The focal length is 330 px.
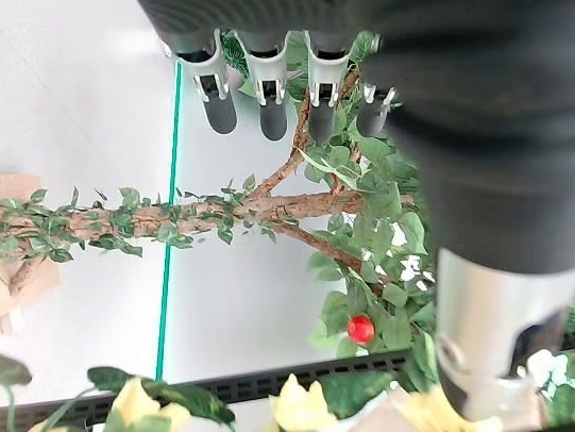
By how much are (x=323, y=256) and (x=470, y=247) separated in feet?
2.142

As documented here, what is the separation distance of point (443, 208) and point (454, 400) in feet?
0.172

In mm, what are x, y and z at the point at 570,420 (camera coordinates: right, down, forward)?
(78, 56, 84)

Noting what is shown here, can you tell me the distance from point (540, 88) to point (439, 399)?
0.363 feet

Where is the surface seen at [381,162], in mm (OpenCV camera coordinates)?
(153, -87, 535)

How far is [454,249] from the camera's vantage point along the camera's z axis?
0.064 m

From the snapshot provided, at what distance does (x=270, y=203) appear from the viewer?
2.204 feet

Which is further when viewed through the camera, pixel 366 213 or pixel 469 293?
pixel 366 213

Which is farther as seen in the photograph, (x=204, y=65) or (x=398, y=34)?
(x=204, y=65)

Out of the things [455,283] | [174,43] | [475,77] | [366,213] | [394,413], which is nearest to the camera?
[475,77]

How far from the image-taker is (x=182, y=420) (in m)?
0.169

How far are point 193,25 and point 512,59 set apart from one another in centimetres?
6.8

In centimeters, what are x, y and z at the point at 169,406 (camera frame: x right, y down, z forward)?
(-6.0, 9.8, 17.2)

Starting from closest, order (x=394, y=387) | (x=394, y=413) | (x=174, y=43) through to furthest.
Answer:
(x=174, y=43)
(x=394, y=413)
(x=394, y=387)

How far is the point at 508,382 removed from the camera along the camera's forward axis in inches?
2.69

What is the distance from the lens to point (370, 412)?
0.130m

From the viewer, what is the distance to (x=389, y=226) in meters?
0.535

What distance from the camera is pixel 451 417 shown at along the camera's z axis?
0.105 m

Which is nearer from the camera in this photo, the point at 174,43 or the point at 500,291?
the point at 500,291

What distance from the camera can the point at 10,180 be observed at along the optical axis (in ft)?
2.600

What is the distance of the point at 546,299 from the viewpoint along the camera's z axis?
58 millimetres

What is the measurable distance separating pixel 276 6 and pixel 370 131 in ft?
0.403

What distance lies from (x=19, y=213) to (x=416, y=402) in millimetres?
808
